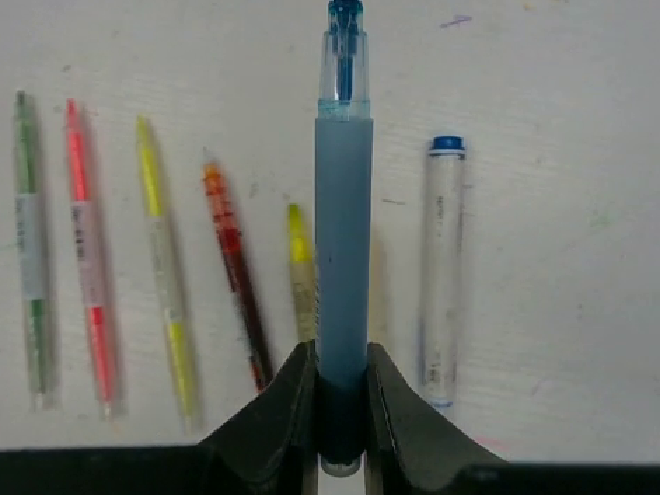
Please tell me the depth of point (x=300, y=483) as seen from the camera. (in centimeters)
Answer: 8.0 centimeters
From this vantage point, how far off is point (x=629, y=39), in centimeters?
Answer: 23.4 centimeters
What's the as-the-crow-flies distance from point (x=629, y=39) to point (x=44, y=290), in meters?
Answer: 0.284 meters
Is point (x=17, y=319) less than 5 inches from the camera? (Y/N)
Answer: N
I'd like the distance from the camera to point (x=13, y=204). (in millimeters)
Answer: 256 millimeters
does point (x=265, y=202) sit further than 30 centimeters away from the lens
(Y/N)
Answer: N
